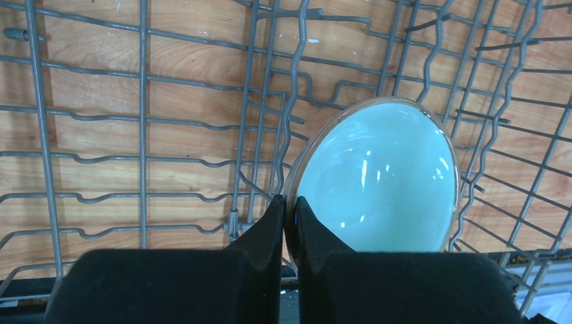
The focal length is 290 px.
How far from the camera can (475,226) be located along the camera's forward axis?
0.373 meters

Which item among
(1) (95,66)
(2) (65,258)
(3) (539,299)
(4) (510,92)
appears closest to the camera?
(1) (95,66)

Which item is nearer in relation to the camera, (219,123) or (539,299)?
(219,123)

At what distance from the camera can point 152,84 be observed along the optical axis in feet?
0.658

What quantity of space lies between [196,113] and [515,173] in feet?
1.273

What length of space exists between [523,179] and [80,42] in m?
0.487

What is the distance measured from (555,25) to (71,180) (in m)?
0.468

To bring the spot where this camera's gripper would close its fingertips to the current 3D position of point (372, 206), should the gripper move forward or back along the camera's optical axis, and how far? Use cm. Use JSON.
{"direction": "forward", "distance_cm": 3.9}

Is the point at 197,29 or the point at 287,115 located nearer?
the point at 197,29

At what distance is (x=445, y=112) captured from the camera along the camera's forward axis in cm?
29.0

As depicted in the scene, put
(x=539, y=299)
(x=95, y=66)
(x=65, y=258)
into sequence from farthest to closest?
(x=539, y=299), (x=65, y=258), (x=95, y=66)

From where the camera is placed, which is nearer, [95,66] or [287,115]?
[95,66]

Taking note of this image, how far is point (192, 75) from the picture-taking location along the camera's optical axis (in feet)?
0.678

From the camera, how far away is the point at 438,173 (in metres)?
0.180

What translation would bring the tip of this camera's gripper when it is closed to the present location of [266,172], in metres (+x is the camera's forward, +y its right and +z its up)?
(0.102, -0.021, 0.012)

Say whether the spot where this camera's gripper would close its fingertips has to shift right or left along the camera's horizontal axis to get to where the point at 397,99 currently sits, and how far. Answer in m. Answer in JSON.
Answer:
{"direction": "right", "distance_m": 0.057}

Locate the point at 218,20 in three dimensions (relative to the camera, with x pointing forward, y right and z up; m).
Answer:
(0.199, -0.050, 0.099)

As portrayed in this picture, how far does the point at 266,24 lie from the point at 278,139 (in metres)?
0.087

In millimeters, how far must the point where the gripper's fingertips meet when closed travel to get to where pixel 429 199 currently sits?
96

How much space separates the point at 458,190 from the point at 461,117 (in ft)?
0.506

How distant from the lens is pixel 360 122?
157 millimetres

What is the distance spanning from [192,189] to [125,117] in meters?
0.073

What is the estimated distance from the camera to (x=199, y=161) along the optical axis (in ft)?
0.734

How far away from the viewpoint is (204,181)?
237 millimetres

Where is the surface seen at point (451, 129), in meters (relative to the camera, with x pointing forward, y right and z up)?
(0.302, 0.167, 0.037)

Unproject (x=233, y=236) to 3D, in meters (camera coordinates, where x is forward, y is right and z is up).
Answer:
(0.256, -0.051, -0.063)

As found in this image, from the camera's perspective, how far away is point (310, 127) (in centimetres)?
25.1
